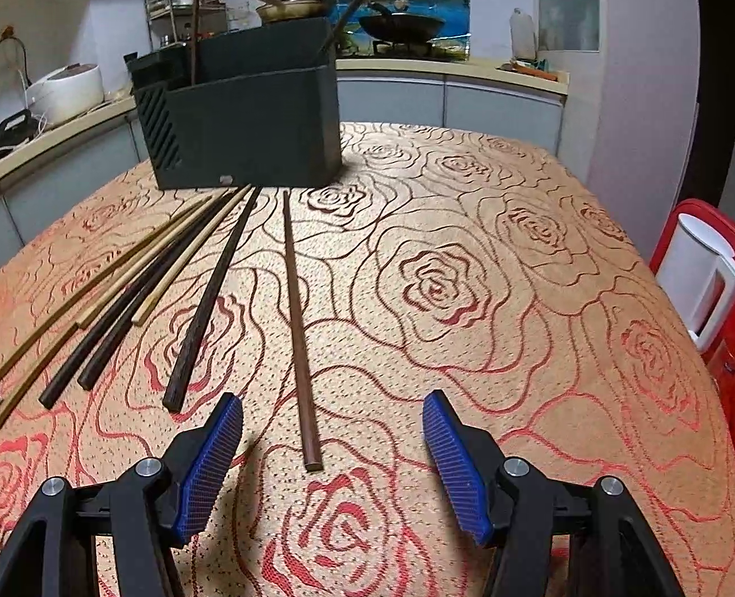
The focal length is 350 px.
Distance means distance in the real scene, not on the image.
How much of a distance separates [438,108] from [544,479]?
43.97 inches

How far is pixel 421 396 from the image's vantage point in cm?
14.3

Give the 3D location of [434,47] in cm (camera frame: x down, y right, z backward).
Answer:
(-110.4, 32.2, -123.8)

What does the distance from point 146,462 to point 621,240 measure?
36.0cm

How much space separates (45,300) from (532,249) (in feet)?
1.239

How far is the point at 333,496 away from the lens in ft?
0.358

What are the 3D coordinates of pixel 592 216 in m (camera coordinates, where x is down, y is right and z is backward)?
(-0.083, 0.226, -0.292)

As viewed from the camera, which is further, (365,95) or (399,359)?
(365,95)

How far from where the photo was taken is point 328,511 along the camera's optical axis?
10.4 centimetres

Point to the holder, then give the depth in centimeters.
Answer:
(245, 120), 27.6 centimeters

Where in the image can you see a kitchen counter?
(22, 158)

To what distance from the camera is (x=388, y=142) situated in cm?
43.9

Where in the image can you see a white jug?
(701,273)

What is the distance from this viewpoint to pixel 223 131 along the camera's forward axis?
285 mm

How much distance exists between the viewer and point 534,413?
135 mm

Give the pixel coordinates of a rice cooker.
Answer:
(65,88)

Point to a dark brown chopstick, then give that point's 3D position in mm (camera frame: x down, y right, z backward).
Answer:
[299, 325], at (13, -34, -175)

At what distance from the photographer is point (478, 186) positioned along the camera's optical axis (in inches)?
12.72

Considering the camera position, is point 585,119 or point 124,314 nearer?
point 124,314

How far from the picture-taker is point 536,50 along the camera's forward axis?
1054 millimetres

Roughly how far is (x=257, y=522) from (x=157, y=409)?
0.072 meters

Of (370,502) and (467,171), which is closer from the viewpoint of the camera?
(370,502)
